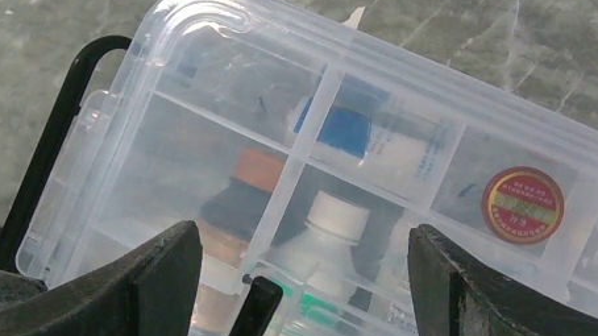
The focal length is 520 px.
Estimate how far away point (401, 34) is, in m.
0.29
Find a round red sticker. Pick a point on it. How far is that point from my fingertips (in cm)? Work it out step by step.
Where the fingertips would meet: at (312, 230), depth ~ 14.9 cm
Round red sticker: at (522, 198), depth ~ 15.5 cm
Ahead = object depth - fingertip depth = 15.5 - 14.9 = 0.6 cm
Right of the fingertips ~ 6.3 cm
Down from the fingertips ~ -0.9 cm
Distance = sqrt(ahead**2 + right**2 + down**2) = sqrt(0.6**2 + 6.3**2 + (-0.9)**2) = 6.4 cm
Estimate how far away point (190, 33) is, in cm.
16.4
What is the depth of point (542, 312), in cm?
8.1
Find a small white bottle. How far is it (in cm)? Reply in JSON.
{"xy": [315, 257], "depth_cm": 15.9}
